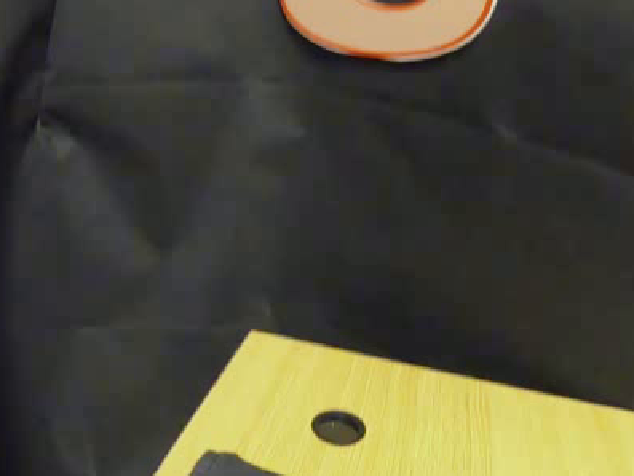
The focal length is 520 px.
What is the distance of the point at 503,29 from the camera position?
1.554ft

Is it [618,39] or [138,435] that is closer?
[618,39]

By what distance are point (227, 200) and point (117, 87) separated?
21.8 cm

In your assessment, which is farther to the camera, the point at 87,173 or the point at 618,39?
the point at 87,173

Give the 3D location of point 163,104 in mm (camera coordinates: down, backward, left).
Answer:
(-191, -587, 182)

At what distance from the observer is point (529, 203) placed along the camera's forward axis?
524 mm

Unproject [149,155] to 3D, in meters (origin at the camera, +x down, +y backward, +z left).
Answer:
(-0.125, -0.613, 0.207)

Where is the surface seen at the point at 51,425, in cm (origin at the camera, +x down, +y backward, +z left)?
(29.4, -64.4, 40.5)

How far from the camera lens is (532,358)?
0.581 m

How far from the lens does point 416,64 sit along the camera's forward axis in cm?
51.9

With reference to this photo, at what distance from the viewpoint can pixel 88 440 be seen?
26.89 inches

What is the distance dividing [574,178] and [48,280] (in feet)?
2.145

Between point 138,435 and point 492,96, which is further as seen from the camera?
point 138,435

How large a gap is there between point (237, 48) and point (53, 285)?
413 millimetres

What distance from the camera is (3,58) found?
0.487 metres

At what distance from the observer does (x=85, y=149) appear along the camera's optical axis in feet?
1.986

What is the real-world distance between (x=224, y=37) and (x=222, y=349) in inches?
18.41

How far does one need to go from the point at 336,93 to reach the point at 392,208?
162 mm

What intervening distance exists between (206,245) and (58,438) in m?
0.410

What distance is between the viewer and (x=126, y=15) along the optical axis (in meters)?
0.539

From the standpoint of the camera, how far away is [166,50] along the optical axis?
56.2 centimetres
